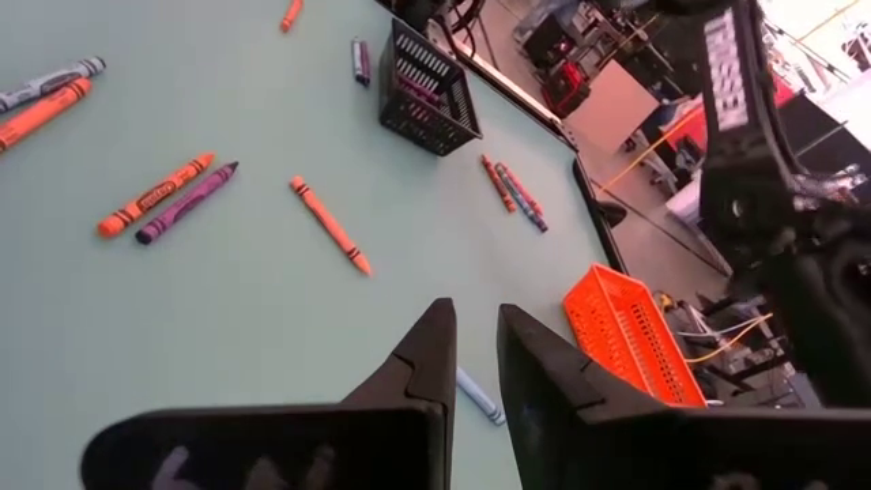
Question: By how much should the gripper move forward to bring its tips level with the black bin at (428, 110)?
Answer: 0.370 m.

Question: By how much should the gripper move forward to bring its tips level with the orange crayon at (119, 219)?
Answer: 0.118 m.

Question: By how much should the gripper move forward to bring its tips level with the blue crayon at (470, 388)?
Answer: 0.156 m.

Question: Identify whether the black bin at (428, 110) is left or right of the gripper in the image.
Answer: Left, I think.

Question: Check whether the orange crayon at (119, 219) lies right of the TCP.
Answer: no

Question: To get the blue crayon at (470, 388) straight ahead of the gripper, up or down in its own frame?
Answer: The gripper should go down.

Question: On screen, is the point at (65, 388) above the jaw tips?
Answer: No.

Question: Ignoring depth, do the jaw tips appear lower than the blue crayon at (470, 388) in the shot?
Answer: No.

